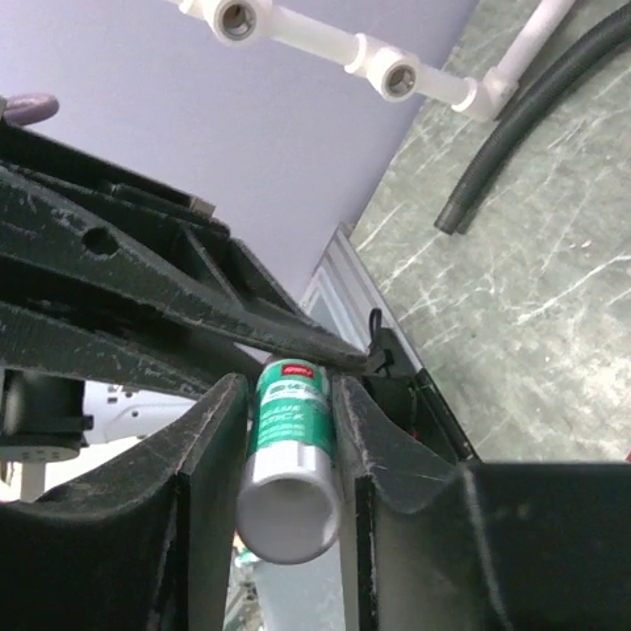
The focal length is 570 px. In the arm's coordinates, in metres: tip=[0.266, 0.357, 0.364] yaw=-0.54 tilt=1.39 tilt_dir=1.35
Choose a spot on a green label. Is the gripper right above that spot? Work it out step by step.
Green label: at (293, 408)
Going straight down, the gripper lands at: (291, 384)
Gap right in the image ≈ 0.013 m
Gap up in the image ≈ -0.008 m
Image right, in the arm's axes = (cos(yaw), sin(yaw)) = (cos(-0.54), sin(-0.54)) = (0.858, -0.514)
Image up, in the arm's axes = (-sin(yaw), cos(yaw)) = (0.514, 0.858)
Move = gap right × image right + gap up × image up = 0.013 × (0.858, -0.514) + (-0.008) × (0.514, 0.858) = (0.007, -0.014) m
New position = tip + move = (0.266, 0.357) + (0.007, -0.014) = (0.273, 0.343) m
Length of the move = √(0.007² + (-0.014)²) = 0.016 m
Lined up (within 0.02 m)? 0.016 < 0.02, so yes
